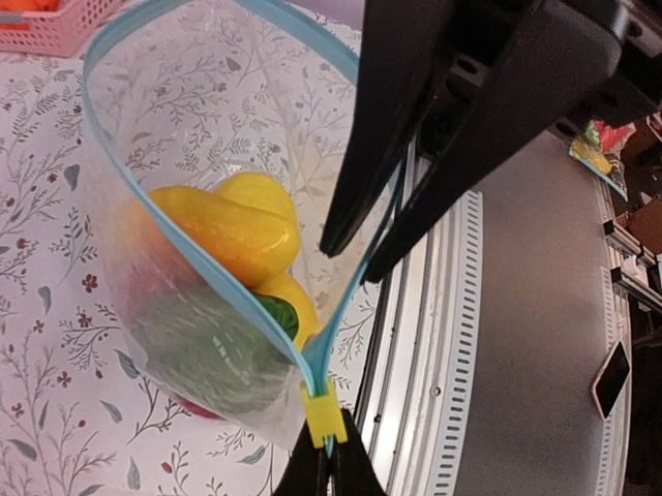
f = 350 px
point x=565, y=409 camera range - 16 in
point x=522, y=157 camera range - 22 in
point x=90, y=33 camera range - 14 in
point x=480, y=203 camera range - 18 in
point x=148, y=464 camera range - 9 in
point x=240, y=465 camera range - 10 in
